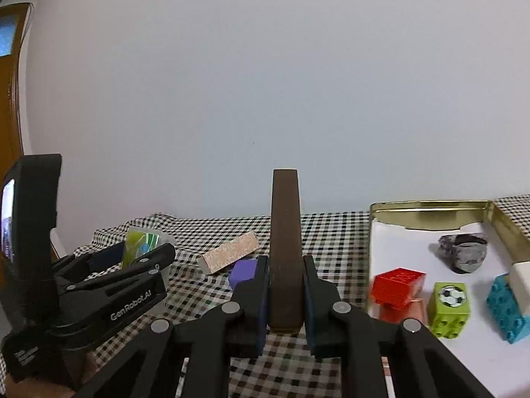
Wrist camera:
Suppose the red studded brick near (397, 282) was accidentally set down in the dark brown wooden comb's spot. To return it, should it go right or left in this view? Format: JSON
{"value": "right"}

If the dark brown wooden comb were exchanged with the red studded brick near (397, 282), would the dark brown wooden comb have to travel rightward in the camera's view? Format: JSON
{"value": "yes"}

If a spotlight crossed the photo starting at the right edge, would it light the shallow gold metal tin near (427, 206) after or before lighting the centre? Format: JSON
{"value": "before"}

